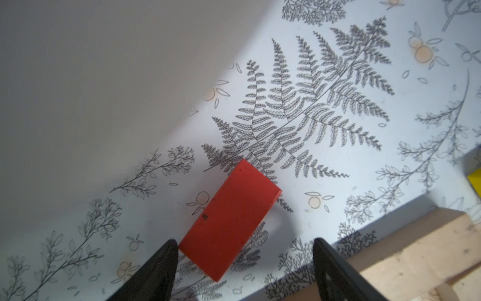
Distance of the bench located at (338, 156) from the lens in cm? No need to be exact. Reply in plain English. About 11 cm from the camera.
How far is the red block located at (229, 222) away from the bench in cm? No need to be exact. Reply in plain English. About 8 cm, straight-line.
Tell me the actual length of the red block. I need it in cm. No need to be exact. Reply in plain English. I make the red block about 6 cm.
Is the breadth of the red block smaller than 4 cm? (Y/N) Y.
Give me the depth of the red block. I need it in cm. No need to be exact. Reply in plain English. Estimated at 10 cm.
